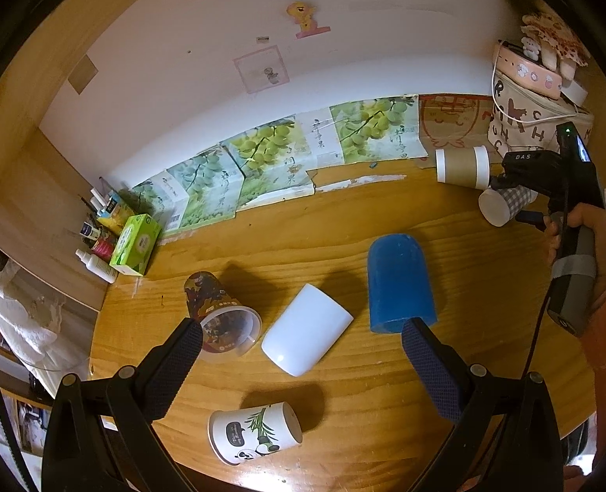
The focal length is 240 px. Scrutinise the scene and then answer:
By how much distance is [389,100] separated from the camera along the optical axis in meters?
0.32

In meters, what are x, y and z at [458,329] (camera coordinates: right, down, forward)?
(0.176, 0.093, 0.221)

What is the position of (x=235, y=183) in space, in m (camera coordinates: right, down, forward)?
(-0.140, -0.131, 0.478)

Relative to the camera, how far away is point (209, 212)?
45.6cm

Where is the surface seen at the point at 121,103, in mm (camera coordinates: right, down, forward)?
(-337, -268, 293)

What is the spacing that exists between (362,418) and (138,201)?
0.66 m

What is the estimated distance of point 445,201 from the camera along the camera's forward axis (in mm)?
309

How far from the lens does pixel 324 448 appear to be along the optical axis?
19.5 centimetres

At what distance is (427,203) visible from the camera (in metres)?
0.32

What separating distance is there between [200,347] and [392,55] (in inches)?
16.21

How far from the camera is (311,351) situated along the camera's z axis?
0.23 metres

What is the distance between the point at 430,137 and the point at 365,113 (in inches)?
5.40

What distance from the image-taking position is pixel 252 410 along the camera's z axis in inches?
7.98

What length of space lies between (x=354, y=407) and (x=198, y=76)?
0.50m

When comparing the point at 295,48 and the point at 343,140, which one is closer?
the point at 295,48

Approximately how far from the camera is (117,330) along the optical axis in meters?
0.38

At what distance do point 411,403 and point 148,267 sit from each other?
1.719ft

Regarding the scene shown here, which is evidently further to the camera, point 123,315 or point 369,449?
point 123,315

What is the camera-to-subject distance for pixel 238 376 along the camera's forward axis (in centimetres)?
27.0

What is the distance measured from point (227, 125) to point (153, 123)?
0.15 metres

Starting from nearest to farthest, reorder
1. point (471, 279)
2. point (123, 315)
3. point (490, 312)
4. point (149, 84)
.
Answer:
point (490, 312), point (471, 279), point (149, 84), point (123, 315)

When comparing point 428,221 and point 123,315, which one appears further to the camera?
point 123,315

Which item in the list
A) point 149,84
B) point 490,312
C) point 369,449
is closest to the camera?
point 369,449
